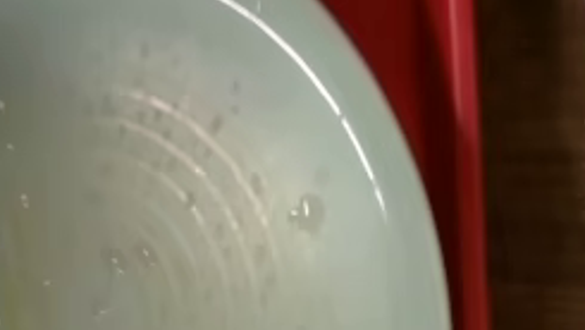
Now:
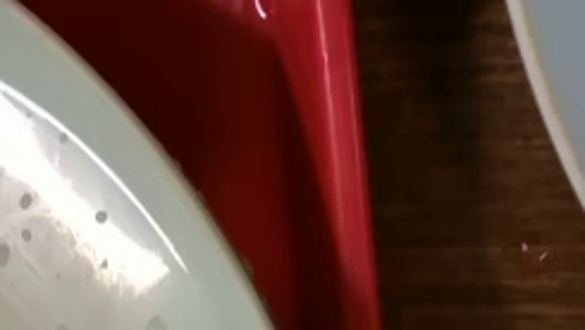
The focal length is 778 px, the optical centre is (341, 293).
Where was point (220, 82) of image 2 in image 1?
[374, 1]
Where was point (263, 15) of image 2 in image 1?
out of view
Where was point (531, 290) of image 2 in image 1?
out of view
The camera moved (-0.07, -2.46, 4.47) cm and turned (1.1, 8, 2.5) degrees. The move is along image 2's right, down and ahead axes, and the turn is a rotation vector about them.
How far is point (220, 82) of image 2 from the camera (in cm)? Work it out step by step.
Same point in image 1: (374, 1)
Lens distortion: small
Corrected for the turn = (374, 1) rotated by (-1.1, -8, -2.5) degrees = (253, 18)
Parallax in y = 18 - 82 = -64 px
Pixels from centre = 18 - 293 = -275 px
Depth = (focal length * move down - pixels from centre * move ahead) / parallax = (778 * (-2.46) - (-275) * 4.47) / (-64) = (-1913.88 - (-1229.25)) / (-64) = -684.63 / (-64) = 10.7 cm
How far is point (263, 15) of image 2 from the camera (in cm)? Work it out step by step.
Same point in image 1: out of view, so can't triangulate
Depth ≈ 10.2 cm
